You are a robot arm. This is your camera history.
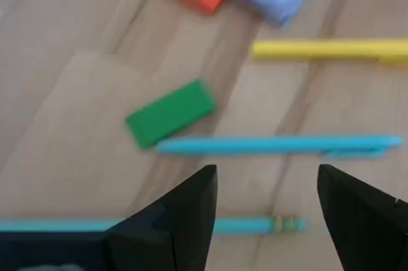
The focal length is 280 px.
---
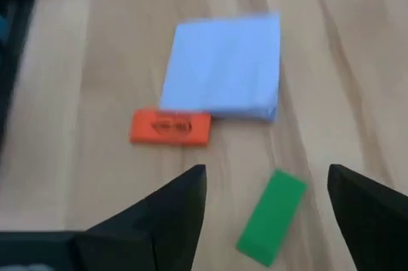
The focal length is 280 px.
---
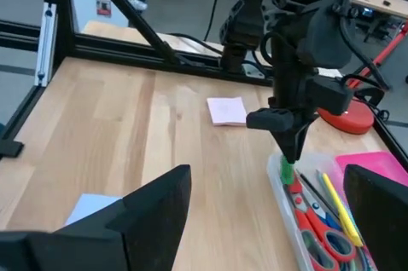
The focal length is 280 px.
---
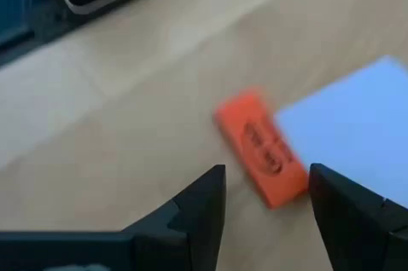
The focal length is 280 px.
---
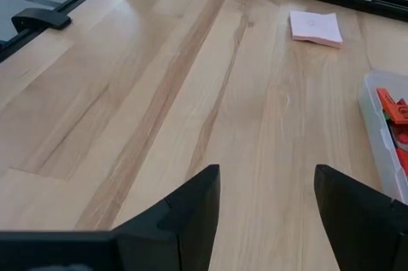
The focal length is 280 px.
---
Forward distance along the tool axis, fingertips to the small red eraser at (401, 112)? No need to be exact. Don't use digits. one hundred eighty millimetres
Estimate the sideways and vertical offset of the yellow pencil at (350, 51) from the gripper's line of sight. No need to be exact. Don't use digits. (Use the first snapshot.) right: sixty millimetres; up: thirty-nine millimetres
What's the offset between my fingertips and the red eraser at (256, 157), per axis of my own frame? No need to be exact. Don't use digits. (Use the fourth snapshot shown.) left: four millimetres; up: four millimetres; forward: seven millimetres
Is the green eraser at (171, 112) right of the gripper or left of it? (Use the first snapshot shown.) left
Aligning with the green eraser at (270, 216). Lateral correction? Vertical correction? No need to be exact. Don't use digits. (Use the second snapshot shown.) right: six millimetres; down: forty-one millimetres
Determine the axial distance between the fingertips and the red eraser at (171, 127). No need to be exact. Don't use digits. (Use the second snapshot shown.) sixty-one millimetres
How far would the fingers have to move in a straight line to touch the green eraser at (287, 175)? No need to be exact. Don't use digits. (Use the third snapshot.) three hundred forty-eight millimetres
